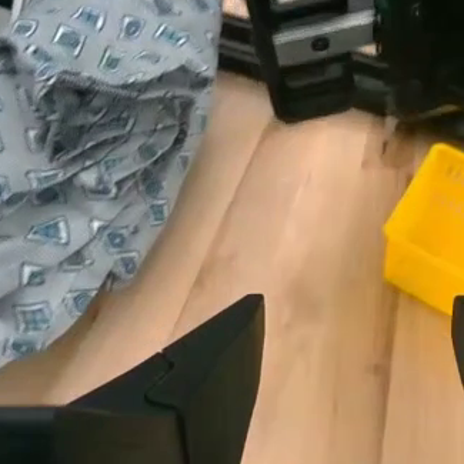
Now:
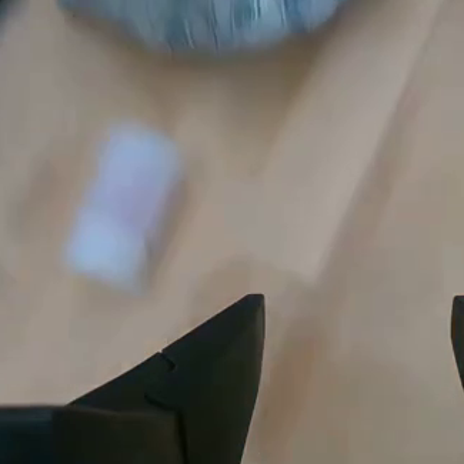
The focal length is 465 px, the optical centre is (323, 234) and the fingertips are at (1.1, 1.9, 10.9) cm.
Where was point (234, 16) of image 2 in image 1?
out of view
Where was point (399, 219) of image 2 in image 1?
out of view
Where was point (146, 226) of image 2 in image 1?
out of view
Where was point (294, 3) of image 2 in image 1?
[33, 328]
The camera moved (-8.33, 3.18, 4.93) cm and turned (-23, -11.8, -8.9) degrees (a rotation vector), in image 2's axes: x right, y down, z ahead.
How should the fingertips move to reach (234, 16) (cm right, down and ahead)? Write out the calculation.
In image 1: out of view, so can't triangulate
Depth ≈ 19.1 cm
Right of the camera = (x − centre x) × depth / focal length = (234 − 323) × 19.1 / 465 = -3.7 cm
Down from the camera = (y − centre y) × depth / focal length = (16 − 234) × 19.1 / 465 = -9.0 cm
From the fingertips = (right, down, depth) − fingertips = (-3.7, -9.0, 19.1) − (1.1, 1.9, 10.9) = (-4.8, -10.9, 8.2) cm
Between the fingers? no
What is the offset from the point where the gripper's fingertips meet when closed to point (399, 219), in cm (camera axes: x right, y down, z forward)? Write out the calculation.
In image 1: out of view, so can't triangulate
Depth ≈ 21.9 cm
Right of the camera = (x − centre x) × depth / focal length = (399 − 323) × 21.9 / 465 = 3.6 cm
Down from the camera = (y − centre y) × depth / focal length = (219 − 234) × 21.9 / 465 = -0.7 cm
From the fingertips = (right, down, depth) − fingertips = (3.6, -0.7, 21.9) − (1.1, 1.9, 10.9) = (2.5, -2.6, 11.0) cm
Between the fingers? no
